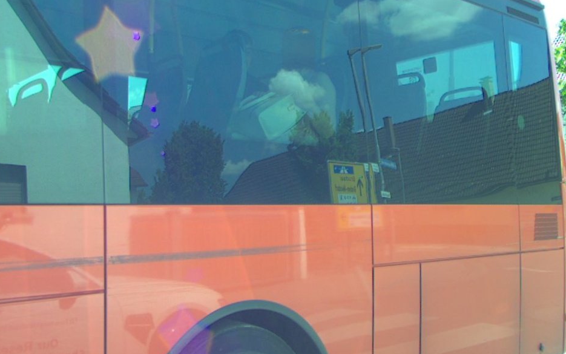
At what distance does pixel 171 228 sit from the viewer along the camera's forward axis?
2.26 m

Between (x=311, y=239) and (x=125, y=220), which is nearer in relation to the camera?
(x=125, y=220)

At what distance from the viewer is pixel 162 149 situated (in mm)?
2166

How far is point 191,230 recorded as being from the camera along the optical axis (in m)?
2.33

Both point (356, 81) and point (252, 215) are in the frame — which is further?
point (356, 81)

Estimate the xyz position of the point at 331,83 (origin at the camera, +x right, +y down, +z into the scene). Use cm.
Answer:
(23, -45, 309)

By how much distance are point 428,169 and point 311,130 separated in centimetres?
85

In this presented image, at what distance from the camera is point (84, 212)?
200cm

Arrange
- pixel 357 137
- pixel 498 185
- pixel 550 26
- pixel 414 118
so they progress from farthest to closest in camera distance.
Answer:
pixel 550 26
pixel 498 185
pixel 414 118
pixel 357 137

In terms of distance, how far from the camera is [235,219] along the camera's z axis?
2.49 metres

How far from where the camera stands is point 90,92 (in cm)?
231

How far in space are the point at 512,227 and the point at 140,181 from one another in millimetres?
2836

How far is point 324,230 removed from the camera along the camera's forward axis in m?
2.88

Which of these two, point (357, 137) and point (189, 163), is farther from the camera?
point (357, 137)

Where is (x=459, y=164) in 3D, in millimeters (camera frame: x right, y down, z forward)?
(1008, -67, 3752)

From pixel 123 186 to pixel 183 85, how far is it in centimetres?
91

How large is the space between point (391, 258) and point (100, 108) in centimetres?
176

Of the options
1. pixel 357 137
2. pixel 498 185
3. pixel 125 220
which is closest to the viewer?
pixel 125 220

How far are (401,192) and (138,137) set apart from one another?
1.66 meters

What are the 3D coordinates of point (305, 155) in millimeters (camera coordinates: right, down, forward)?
(91, -92, 2728)

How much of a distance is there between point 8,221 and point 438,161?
2.44 meters

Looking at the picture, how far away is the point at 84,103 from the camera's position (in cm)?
224

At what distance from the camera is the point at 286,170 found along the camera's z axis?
2697 mm
